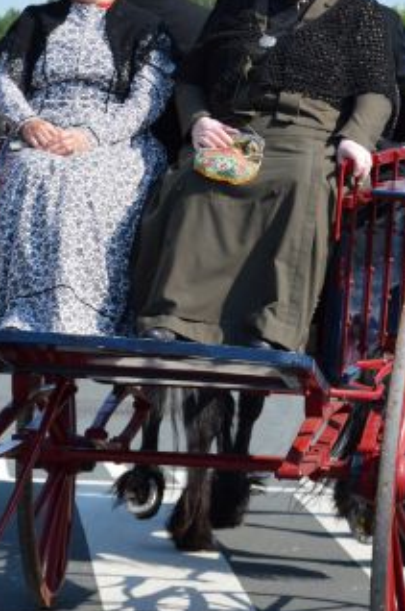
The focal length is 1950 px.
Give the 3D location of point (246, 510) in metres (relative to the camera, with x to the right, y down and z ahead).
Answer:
(0.19, 0.87, 8.45)

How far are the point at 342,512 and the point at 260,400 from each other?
0.51 m

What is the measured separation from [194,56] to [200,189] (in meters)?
0.70

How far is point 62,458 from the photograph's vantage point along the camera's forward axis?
617 centimetres

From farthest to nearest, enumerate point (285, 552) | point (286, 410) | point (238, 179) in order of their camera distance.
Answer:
point (286, 410) → point (285, 552) → point (238, 179)

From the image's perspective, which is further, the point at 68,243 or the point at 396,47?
the point at 396,47

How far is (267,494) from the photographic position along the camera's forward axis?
9.52 meters

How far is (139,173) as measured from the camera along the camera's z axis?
590cm

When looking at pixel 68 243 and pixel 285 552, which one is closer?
pixel 68 243

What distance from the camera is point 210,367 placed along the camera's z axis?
5.24 meters

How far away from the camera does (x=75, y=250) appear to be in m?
5.62

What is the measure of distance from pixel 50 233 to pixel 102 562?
2280 mm

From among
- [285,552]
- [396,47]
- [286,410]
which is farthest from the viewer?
[286,410]

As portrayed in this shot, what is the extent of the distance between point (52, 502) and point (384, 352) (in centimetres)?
125

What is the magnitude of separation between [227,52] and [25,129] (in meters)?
0.69

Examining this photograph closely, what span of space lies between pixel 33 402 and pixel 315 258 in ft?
3.19

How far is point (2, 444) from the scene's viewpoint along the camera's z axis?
5.83 m

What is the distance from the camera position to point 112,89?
6139 millimetres

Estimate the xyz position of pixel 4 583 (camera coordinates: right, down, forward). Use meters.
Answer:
(-0.72, 1.01, 7.23)

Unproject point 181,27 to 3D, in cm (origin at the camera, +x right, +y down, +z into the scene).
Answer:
(-7, -95, 661)

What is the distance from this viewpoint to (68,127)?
6010mm

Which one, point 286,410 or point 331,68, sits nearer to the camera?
point 331,68

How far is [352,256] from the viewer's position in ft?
19.1
